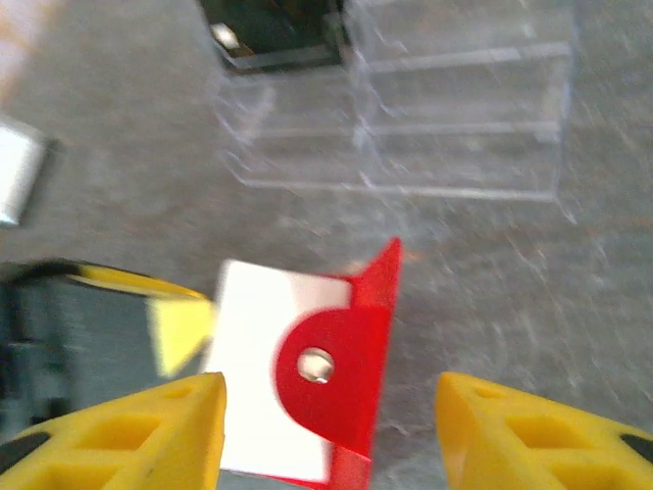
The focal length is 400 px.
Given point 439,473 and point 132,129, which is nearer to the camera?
point 439,473

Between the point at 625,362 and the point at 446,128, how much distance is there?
0.484 ft

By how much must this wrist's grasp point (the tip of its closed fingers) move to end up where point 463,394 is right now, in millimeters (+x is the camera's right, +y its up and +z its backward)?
(26, 5, 16)

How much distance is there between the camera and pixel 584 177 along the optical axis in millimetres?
195

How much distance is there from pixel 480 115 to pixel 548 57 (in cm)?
5.0

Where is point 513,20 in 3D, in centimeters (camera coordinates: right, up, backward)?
(11.3, 13.7, -24.5)

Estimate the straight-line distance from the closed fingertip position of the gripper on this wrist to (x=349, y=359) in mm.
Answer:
49

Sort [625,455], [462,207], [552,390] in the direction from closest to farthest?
[625,455] < [552,390] < [462,207]

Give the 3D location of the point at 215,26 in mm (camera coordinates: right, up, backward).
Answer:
(-68, 128, -235)

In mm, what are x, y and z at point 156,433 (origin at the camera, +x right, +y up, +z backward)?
(-28, -31, -64)

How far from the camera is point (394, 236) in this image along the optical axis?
0.735 ft

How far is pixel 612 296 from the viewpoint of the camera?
17.2 cm

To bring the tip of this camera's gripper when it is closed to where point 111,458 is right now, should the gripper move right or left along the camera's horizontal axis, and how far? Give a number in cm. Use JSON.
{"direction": "left", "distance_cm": 3.2}

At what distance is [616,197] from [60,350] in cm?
25.1

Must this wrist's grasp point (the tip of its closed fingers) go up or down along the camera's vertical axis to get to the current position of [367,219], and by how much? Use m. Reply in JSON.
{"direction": "up", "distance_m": 0.048}

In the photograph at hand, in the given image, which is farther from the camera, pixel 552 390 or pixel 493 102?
pixel 493 102

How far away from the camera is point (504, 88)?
0.23 m

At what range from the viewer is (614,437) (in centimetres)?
6.3

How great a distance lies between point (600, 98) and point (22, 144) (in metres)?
0.27

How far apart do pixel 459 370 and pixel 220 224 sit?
0.18 meters

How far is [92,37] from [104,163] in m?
0.23

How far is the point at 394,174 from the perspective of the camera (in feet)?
0.78

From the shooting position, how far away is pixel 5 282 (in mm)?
148

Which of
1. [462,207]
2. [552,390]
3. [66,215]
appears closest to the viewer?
[552,390]

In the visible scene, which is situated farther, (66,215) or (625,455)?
(66,215)

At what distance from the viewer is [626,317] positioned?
0.549 ft

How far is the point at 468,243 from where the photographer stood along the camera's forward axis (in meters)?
0.21
